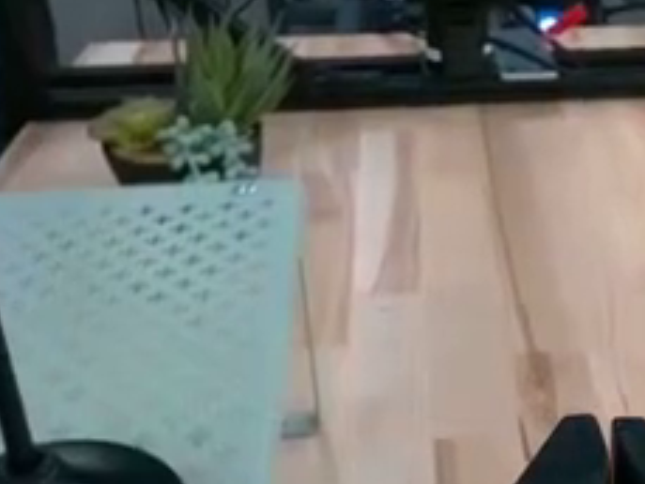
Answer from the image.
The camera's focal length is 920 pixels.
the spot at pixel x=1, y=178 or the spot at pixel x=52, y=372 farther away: The spot at pixel x=1, y=178.
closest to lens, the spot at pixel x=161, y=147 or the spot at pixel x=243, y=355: The spot at pixel x=243, y=355.
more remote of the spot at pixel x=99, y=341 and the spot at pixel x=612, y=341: The spot at pixel x=612, y=341.
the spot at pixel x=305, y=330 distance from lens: 54.0 centimeters.
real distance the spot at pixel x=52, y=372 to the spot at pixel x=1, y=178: 47.1 centimeters.
